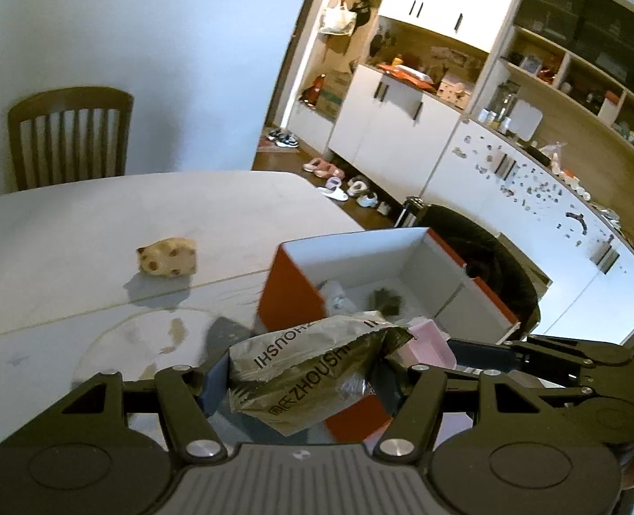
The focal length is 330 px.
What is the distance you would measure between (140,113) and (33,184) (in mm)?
459

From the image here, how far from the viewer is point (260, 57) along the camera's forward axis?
1.098m

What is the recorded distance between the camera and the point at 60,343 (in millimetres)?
260

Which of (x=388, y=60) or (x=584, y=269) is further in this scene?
(x=388, y=60)

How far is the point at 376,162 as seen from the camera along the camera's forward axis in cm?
232.7

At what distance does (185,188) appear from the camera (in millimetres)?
547

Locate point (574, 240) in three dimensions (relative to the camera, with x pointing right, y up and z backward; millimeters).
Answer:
(1403, 110, -1380)

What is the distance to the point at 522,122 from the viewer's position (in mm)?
1678

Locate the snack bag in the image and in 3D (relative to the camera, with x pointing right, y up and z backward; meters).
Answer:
(304, 370), at (-0.005, -0.042, -0.119)

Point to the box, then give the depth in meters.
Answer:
(291, 296), 0.334 meters

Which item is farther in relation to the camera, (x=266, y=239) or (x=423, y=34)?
(x=423, y=34)

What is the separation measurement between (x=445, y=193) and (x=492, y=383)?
208.1 centimetres

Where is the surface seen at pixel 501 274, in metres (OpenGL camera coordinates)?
(0.457, -0.038, -0.722)

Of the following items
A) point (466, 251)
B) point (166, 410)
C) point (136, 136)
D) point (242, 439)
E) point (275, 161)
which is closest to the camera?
point (166, 410)

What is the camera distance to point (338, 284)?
1.452 feet

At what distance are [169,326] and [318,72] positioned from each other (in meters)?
2.936

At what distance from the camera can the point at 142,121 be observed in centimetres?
98.4

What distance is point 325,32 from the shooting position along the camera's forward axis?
7.896 ft

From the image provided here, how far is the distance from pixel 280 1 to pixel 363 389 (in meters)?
1.322
